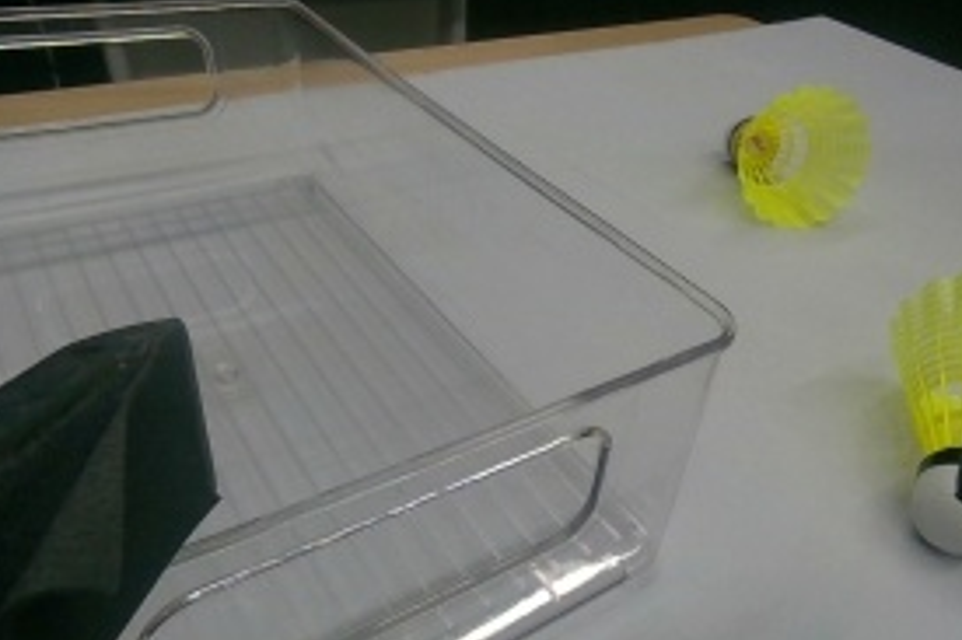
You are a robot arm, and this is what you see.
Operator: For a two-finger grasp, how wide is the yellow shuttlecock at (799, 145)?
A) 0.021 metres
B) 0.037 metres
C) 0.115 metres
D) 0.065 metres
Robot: D) 0.065 metres
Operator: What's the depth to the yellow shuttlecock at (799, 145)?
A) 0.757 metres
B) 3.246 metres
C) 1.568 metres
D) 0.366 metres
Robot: D) 0.366 metres
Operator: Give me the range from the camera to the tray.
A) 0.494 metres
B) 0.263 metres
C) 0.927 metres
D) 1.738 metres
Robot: B) 0.263 metres
